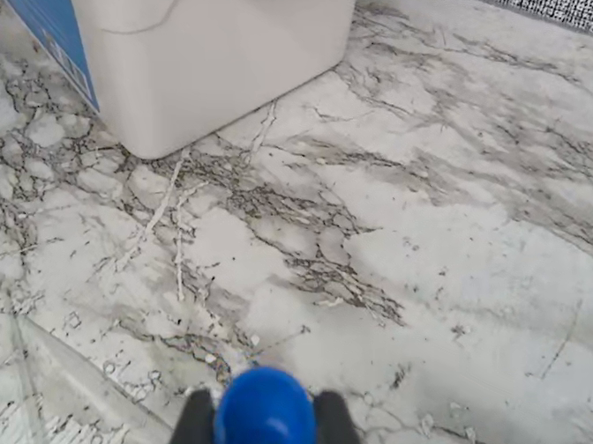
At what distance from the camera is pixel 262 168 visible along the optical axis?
382mm

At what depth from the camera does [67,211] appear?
1.162 feet

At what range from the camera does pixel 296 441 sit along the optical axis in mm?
96

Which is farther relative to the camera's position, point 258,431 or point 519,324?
point 519,324

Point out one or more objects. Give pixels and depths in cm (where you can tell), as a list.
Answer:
- clear plastic rack (79, 432)
- blue-capped tube (263, 437): 9.6 cm

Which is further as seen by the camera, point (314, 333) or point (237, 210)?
point (237, 210)

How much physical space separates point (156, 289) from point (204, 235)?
0.132 ft

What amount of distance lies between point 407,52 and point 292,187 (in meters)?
0.169

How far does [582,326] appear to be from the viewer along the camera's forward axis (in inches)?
12.81

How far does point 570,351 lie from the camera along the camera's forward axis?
1.041 feet

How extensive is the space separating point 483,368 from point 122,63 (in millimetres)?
233

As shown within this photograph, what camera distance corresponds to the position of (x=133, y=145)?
14.44 inches

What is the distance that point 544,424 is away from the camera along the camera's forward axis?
29.5 cm

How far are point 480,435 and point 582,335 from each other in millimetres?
79

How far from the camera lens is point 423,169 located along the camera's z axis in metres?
0.387

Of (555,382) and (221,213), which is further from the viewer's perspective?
(221,213)

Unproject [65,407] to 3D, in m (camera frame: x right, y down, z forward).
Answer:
(-0.106, 0.076, 0.287)

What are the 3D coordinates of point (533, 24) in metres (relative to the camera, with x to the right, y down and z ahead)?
(0.204, -0.162, 0.501)
